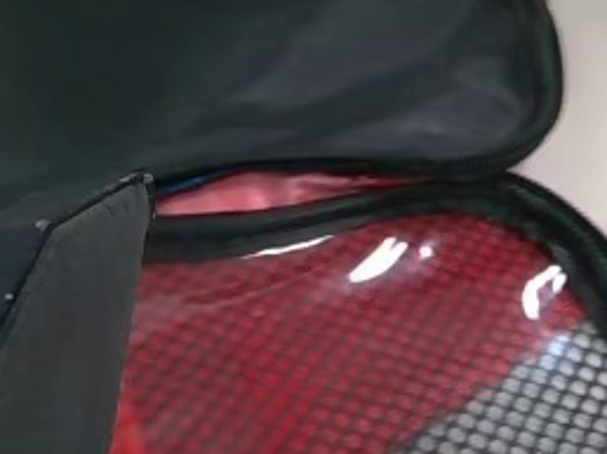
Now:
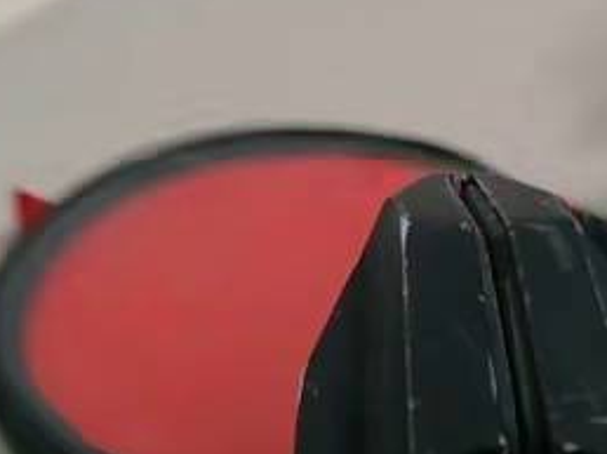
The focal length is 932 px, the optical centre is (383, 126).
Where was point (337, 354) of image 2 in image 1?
on the gripper
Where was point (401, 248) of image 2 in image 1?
on the gripper
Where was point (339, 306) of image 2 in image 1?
on the gripper
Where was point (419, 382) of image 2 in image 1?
on the gripper
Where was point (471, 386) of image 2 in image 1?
on the gripper
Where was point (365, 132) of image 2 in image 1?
out of view
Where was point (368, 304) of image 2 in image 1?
on the gripper
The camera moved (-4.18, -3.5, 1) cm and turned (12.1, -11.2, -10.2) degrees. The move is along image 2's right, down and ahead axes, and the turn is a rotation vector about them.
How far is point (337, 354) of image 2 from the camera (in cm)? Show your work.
In image 1: it moves with the camera, so can't triangulate
Depth by eye ≈ 7.0 cm
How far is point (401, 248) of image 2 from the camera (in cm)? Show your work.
In image 1: it moves with the camera, so can't triangulate
Depth by eye ≈ 7.5 cm
